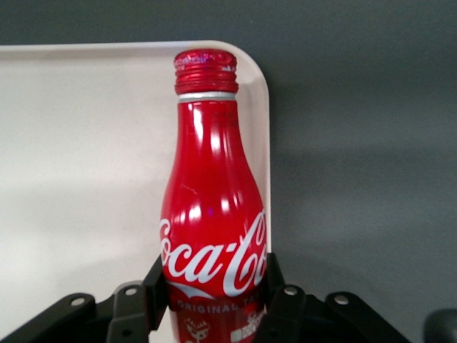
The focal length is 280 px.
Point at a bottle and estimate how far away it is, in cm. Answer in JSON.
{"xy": [213, 229], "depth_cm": 10.8}
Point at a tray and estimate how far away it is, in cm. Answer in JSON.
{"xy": [88, 110], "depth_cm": 18.1}
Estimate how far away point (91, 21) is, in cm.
17.7
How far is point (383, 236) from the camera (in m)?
0.19
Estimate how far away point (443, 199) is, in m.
0.18
